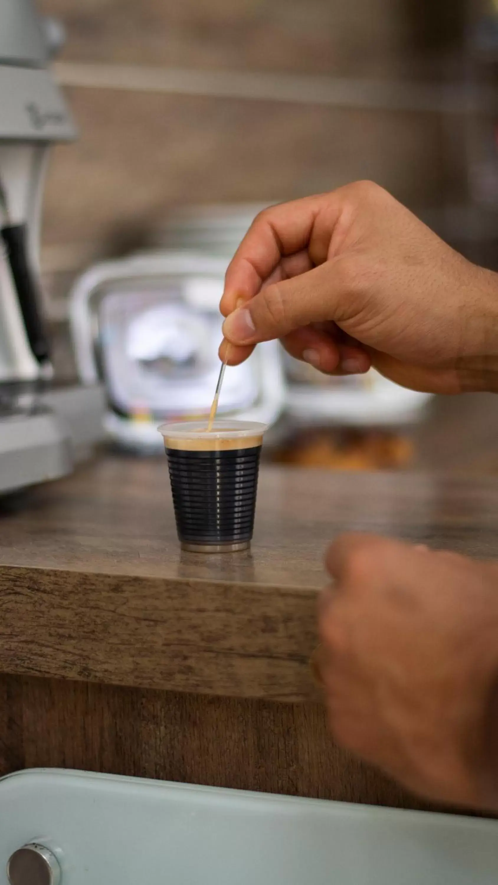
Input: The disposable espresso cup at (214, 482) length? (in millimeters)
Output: 64
